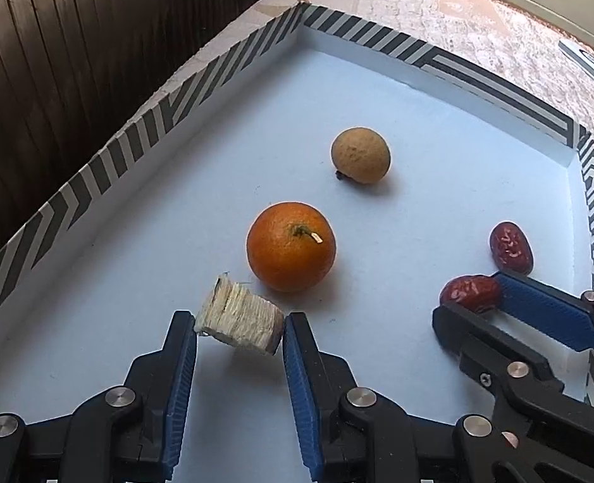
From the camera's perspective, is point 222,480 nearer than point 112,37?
Yes

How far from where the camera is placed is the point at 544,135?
22.6 cm

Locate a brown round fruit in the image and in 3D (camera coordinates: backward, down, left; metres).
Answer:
(360, 155), at (-0.172, -0.038, -0.029)

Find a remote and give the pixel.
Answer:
(589, 61)

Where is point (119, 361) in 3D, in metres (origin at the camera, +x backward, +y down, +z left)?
(-0.126, 0.044, 0.063)

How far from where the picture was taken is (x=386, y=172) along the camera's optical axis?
0.648 ft

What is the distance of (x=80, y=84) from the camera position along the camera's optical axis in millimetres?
286

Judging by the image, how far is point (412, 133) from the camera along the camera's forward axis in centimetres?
22.0

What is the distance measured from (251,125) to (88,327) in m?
0.134

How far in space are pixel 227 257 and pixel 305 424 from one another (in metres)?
0.088

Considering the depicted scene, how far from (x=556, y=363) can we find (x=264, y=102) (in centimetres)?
21.0

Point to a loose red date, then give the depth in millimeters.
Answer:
(510, 247), 161 millimeters

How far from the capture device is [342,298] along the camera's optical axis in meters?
0.154

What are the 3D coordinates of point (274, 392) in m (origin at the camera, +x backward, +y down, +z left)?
(-0.129, 0.053, 0.007)

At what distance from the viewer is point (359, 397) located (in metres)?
0.083

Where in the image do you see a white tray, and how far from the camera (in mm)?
(91, 193), 138 mm

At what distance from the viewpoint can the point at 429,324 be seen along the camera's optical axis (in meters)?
0.152

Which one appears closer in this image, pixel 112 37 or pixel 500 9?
pixel 112 37

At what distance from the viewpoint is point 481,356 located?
0.388 feet

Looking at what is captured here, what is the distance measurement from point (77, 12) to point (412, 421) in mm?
348

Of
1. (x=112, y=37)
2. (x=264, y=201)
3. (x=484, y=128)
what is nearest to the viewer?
(x=264, y=201)
